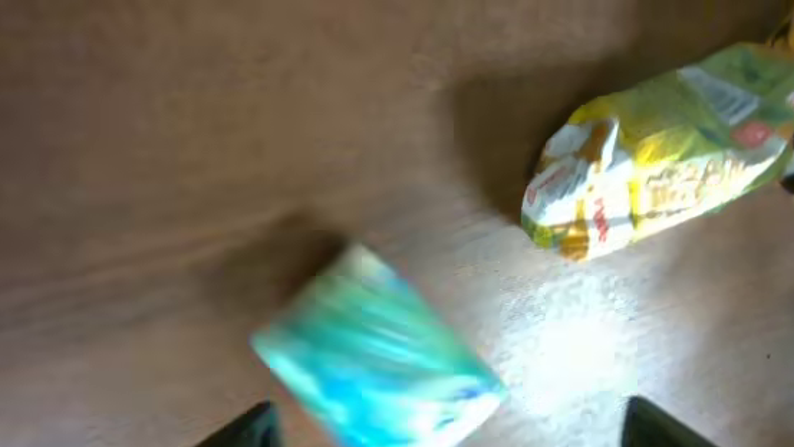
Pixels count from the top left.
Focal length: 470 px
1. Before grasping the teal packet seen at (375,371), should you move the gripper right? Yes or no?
no
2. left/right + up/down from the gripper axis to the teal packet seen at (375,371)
left 0.024 m, down 0.025 m
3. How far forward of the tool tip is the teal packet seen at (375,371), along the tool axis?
around 0.047 m
